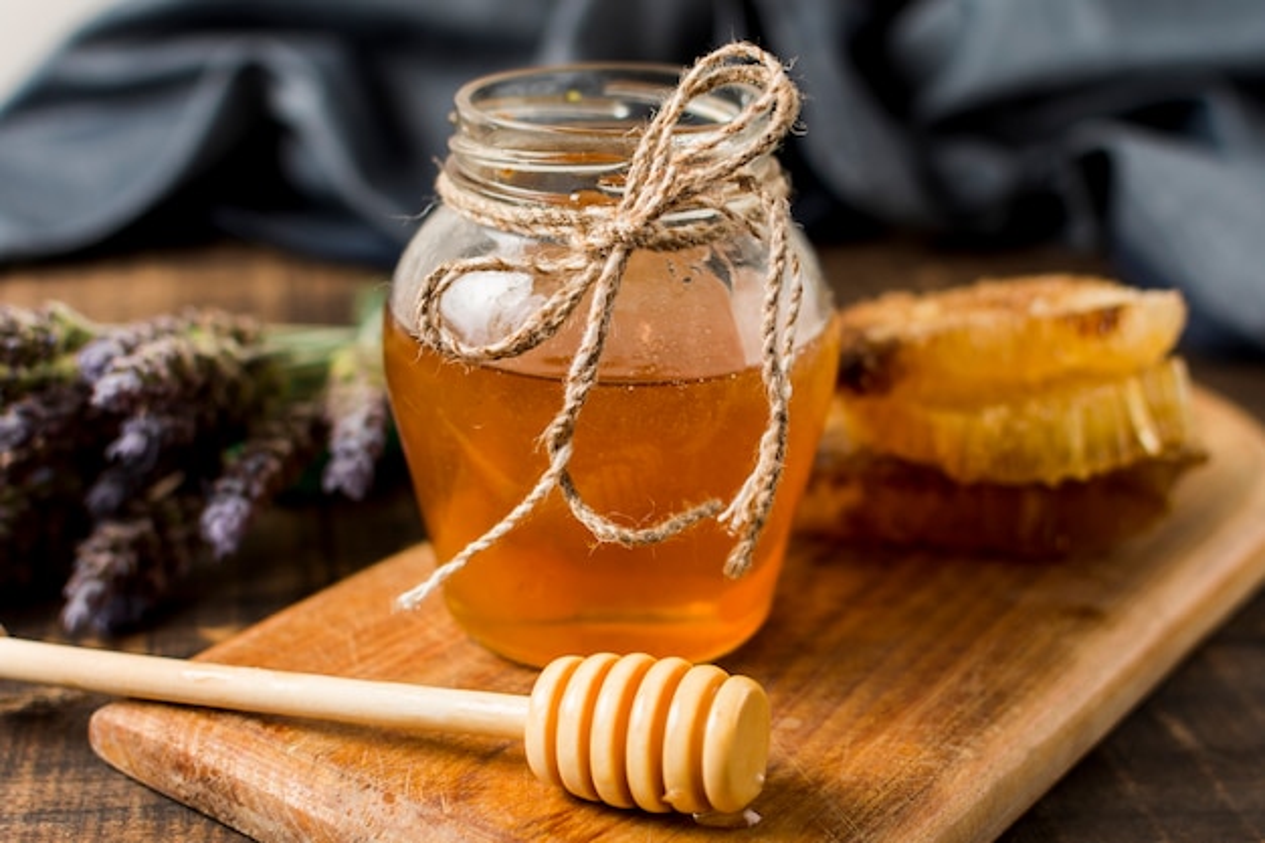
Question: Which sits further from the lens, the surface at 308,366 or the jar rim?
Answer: the surface at 308,366

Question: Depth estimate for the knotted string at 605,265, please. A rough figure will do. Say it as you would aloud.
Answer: four hundred forty-five millimetres

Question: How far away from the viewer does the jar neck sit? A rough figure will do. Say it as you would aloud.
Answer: four hundred sixty millimetres

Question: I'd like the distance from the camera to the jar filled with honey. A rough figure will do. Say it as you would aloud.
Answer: four hundred sixty-one millimetres

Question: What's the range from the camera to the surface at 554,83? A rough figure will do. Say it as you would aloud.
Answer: five hundred nine millimetres

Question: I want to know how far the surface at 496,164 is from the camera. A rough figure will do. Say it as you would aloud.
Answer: four hundred seventy-two millimetres

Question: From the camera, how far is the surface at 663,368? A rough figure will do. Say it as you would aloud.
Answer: four hundred sixty-two millimetres

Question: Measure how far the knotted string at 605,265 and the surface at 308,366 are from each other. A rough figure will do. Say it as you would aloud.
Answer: one hundred fifty-nine millimetres

